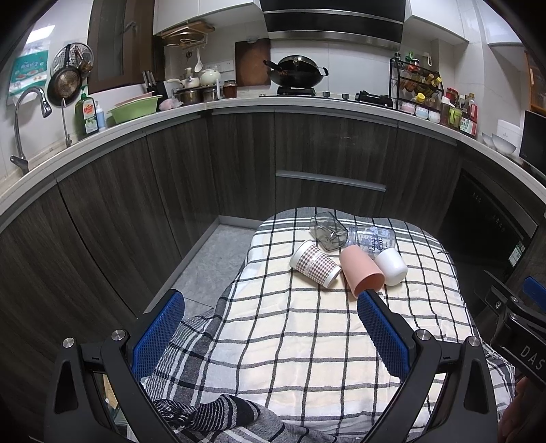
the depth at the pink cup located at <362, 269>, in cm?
About 36.9cm from the camera.

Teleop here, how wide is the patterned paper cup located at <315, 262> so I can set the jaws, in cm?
I'd say 6.0cm.

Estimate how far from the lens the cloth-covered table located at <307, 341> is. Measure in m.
Maybe 0.322m.

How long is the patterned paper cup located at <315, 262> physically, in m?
Roughly 0.097m.

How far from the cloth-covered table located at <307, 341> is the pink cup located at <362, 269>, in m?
Just about 0.168m.

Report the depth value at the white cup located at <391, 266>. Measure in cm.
Close to 38.4cm.

